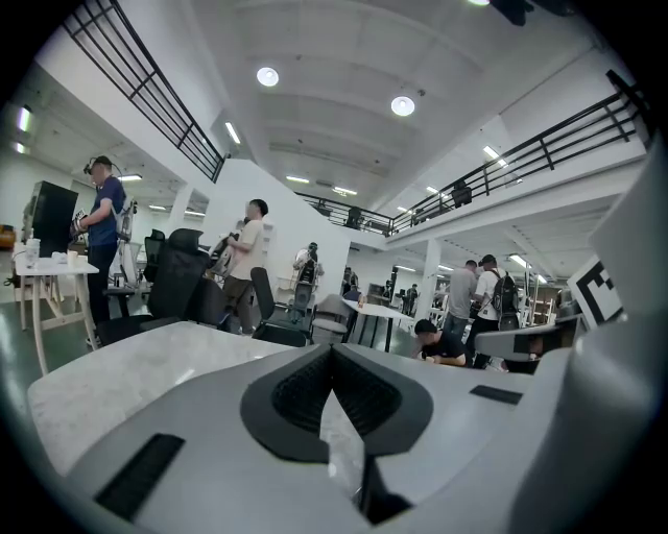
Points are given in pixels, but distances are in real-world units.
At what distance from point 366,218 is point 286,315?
4381mm

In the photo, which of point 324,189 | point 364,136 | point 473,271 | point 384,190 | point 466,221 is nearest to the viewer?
point 473,271

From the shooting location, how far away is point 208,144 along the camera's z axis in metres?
2.92

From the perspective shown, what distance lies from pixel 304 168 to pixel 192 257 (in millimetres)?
7309

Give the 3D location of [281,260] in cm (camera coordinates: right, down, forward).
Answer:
(-114.8, -18.4, 346.6)

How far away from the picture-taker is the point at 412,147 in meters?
4.14

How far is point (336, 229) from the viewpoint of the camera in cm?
379.7

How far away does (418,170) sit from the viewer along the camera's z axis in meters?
4.15

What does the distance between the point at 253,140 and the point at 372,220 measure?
5384mm

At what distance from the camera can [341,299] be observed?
212.1 cm

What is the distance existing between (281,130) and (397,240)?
5.80 m

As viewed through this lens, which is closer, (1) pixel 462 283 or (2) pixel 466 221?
(1) pixel 462 283

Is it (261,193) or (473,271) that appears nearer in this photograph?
(473,271)

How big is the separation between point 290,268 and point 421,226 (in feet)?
10.71

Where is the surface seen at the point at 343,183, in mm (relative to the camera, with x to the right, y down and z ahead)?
(578, -4145, 7061)

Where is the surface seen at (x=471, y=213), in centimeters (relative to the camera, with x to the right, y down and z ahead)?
(241.4, -95.8, 212.2)

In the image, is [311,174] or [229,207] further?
[311,174]

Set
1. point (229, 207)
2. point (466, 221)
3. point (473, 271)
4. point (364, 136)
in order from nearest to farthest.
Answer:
point (473, 271) < point (466, 221) < point (229, 207) < point (364, 136)

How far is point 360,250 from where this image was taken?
5739 millimetres

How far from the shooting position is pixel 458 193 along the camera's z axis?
2777mm

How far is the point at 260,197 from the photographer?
350.6 centimetres

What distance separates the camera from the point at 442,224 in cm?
287.6

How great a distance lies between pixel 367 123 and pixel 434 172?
2.68 metres
